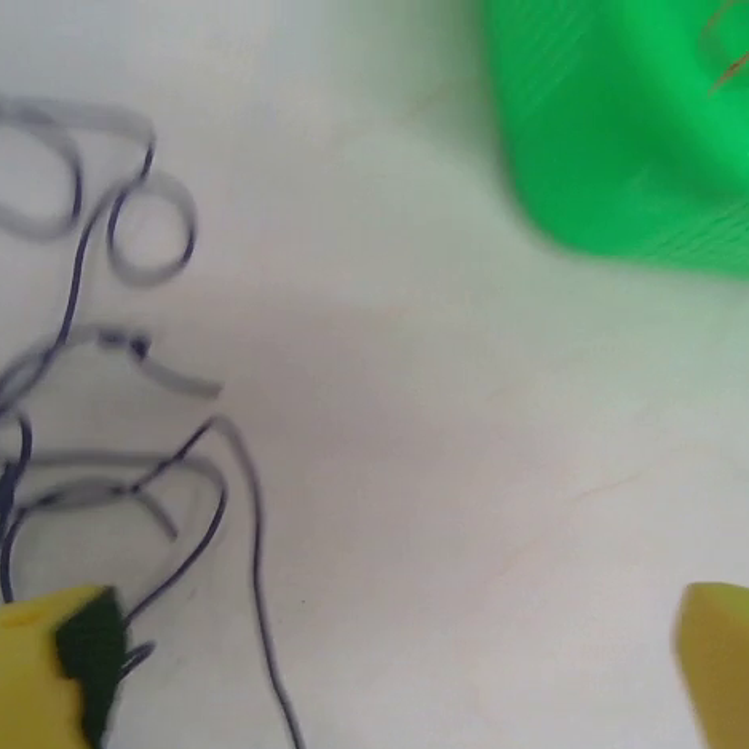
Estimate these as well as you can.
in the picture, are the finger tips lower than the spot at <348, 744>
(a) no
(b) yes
(a) no

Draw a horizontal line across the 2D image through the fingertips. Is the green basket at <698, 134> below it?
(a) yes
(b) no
(b) no

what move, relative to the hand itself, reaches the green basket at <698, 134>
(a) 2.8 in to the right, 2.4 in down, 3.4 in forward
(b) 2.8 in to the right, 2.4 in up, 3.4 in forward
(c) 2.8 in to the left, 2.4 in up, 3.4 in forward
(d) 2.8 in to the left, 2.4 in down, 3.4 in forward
(b) 2.8 in to the right, 2.4 in up, 3.4 in forward

